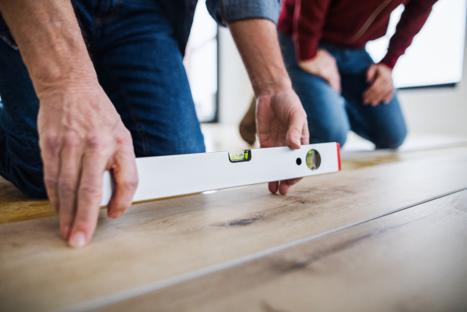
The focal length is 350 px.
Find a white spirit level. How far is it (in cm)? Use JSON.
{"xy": [226, 168], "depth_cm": 53.8}
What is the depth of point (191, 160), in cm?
51.1
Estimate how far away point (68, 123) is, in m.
0.433
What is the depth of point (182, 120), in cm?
79.0
